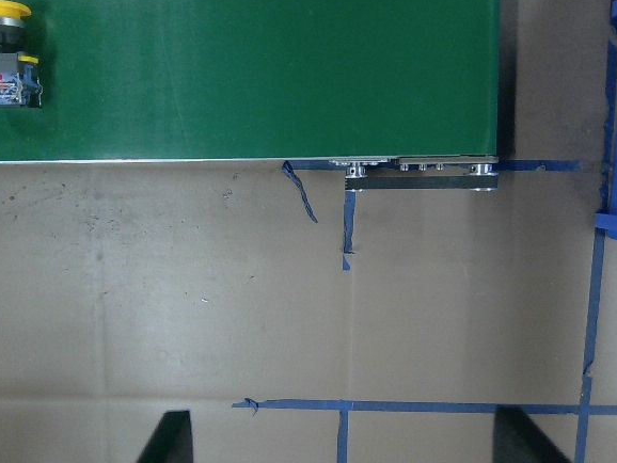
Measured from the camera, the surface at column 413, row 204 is 18.7 inches away.
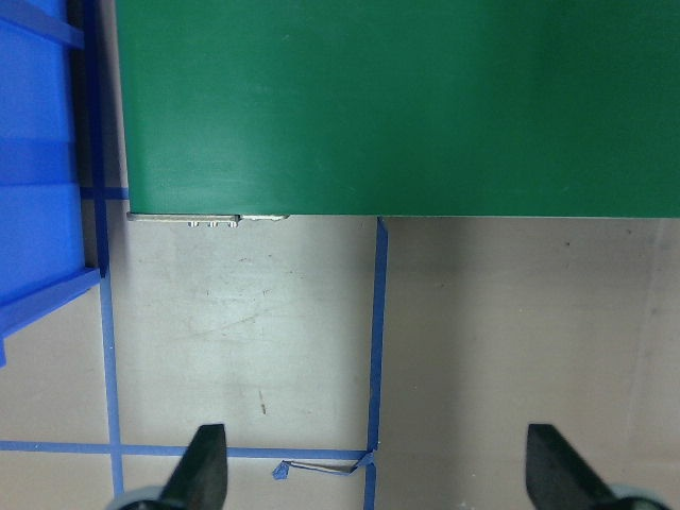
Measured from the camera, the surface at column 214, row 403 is 17.9 inches away.
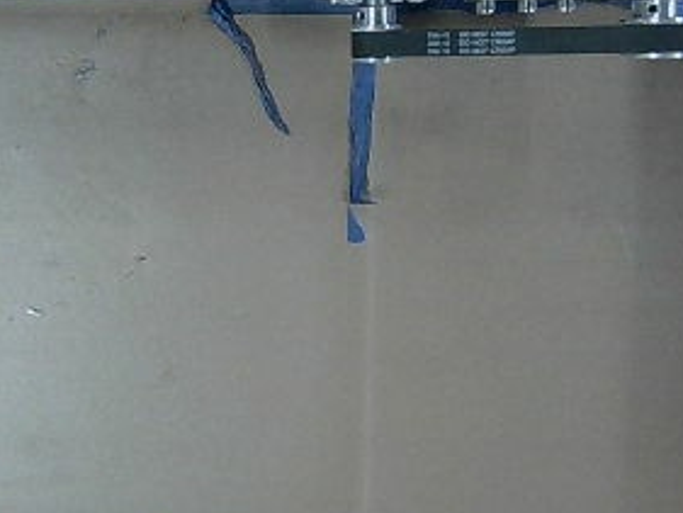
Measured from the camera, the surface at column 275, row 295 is 19.3 inches away.
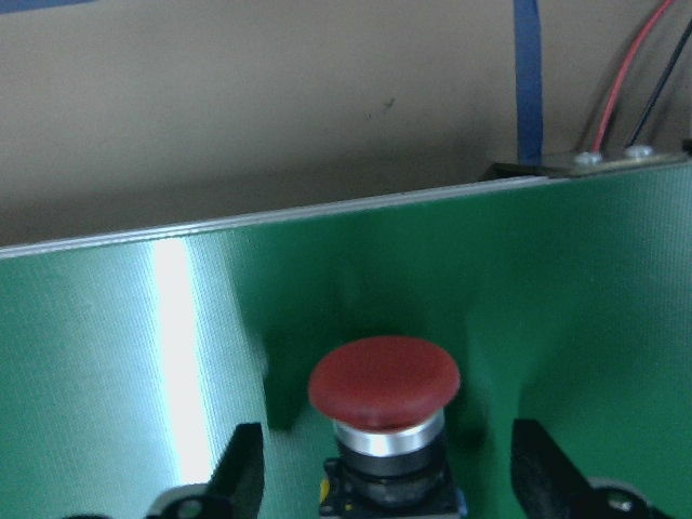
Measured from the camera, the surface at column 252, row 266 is 5.8 inches away.
